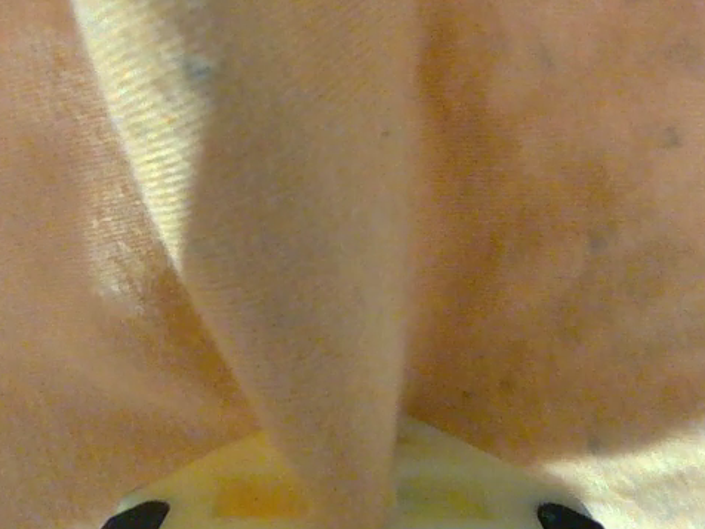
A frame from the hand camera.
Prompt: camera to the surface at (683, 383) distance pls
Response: Depth: 94 mm.

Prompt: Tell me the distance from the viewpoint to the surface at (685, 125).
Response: I'd estimate 82 mm.

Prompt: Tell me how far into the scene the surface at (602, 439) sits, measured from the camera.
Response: Its depth is about 94 mm.

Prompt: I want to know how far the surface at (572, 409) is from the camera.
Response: Roughly 94 mm.

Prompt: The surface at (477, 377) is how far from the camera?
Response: About 93 mm.

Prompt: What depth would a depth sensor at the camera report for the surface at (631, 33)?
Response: 77 mm from the camera.

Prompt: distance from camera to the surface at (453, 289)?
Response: Approximately 88 mm.

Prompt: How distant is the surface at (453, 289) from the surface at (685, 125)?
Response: The distance is about 40 mm.

